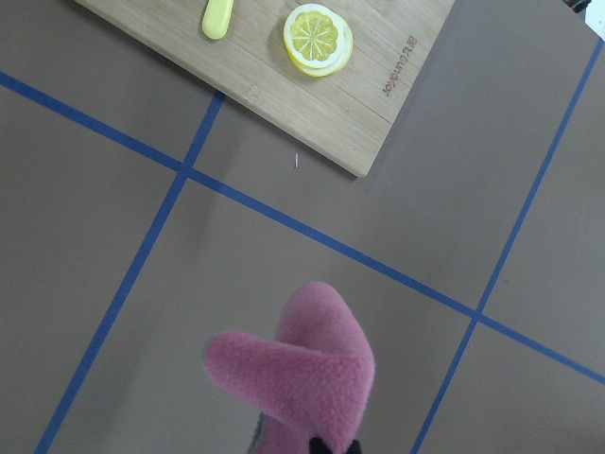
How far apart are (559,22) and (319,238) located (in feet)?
1.352

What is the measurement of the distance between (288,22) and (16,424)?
0.436m

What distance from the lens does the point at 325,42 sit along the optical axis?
1.357ft

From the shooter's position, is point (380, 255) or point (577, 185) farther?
point (577, 185)

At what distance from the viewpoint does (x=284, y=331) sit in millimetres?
223

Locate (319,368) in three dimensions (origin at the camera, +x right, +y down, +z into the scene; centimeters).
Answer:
(0.6, 4.9, 15.6)

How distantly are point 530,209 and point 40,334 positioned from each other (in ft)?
1.846

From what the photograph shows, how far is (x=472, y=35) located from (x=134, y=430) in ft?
1.822

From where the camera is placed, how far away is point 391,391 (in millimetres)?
517

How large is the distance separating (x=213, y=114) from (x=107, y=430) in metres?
0.316

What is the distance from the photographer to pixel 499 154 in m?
0.534

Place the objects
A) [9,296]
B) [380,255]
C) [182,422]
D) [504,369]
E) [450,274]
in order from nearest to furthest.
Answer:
[9,296] → [182,422] → [380,255] → [450,274] → [504,369]

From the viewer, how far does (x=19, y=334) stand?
1.257 ft

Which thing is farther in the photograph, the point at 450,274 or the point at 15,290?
the point at 450,274

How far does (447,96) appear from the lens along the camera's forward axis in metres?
0.502

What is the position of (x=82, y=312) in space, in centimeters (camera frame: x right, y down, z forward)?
(-20.0, 7.5, 39.8)

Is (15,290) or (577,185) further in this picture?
(577,185)

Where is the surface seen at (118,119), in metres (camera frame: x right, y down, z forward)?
(-0.164, -0.098, 0.392)

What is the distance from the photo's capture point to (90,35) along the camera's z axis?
14.88 inches

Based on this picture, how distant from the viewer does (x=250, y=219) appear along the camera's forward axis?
1.446 ft

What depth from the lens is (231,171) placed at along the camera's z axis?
42.9 cm

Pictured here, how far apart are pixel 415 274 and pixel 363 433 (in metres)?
0.194

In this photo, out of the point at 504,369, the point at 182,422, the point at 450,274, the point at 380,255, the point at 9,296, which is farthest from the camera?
the point at 504,369
